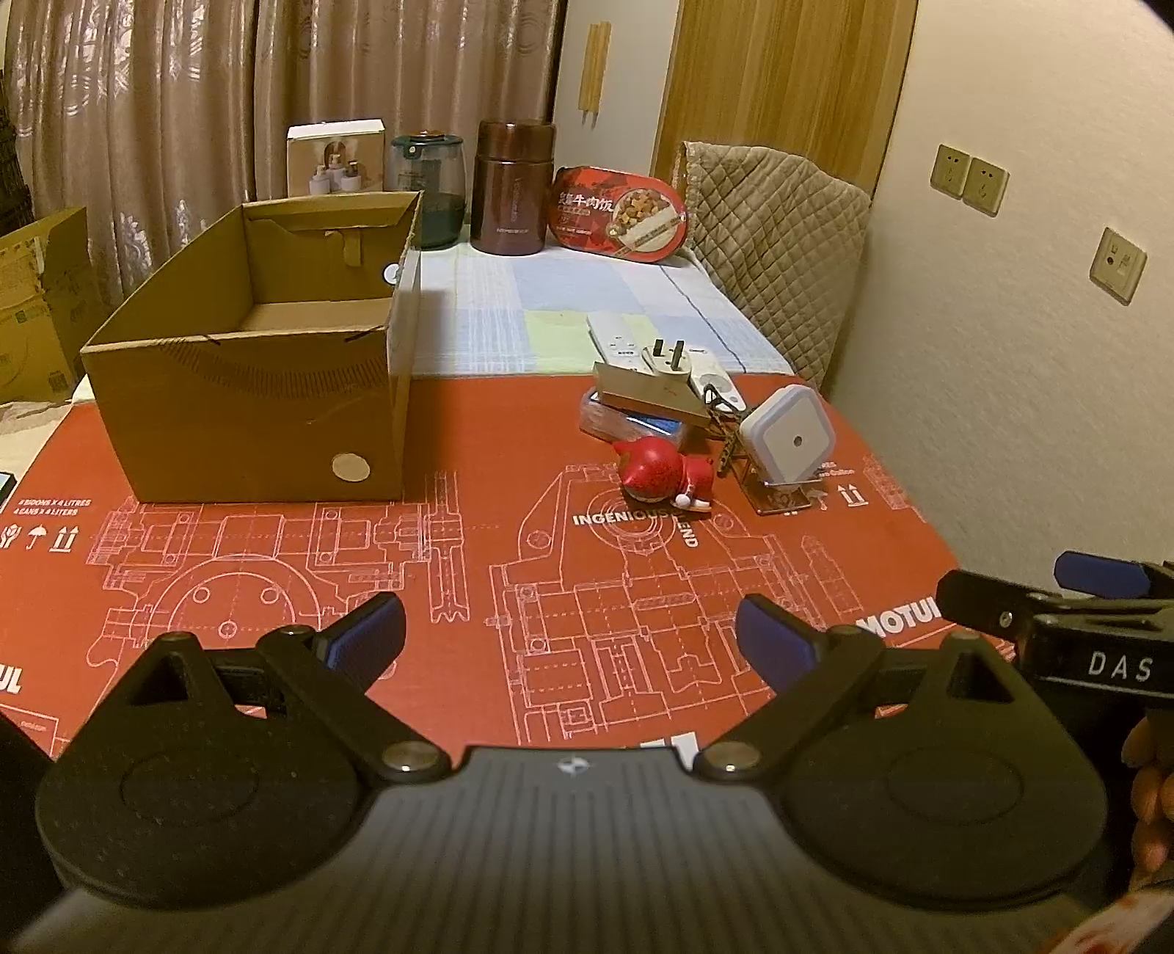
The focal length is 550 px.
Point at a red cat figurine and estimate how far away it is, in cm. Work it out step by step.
Location: (654, 475)
Edge pixels: (619, 464), (713, 481)
Size in pixels = sqrt((713 - 619)^2 + (481 - 464)^2) = 96 px
True size: about 6.8 cm
Depth = focal length * true size / size in pixels = 550 * 6.8 / 96 = 39.0 cm
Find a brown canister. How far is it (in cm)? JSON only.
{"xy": [515, 153], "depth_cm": 65.1}
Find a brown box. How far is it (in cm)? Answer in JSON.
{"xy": [254, 372], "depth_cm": 27.3}
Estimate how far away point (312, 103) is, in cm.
116.8
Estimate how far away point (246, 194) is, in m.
1.282
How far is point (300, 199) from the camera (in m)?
0.489
